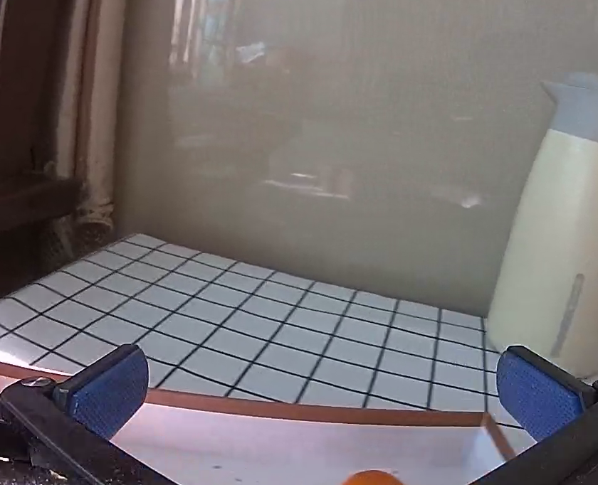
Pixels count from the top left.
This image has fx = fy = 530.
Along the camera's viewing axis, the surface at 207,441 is 29.0 cm out.
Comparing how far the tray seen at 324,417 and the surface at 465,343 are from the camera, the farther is the surface at 465,343.
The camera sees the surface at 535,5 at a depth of 47.9 cm.
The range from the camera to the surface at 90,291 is 48.0 cm.
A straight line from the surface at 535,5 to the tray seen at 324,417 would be 45.7 cm long.
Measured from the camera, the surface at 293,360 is 42.7 cm away.
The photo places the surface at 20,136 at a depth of 55.3 cm.
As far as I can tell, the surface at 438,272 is 58.1 cm from the camera.
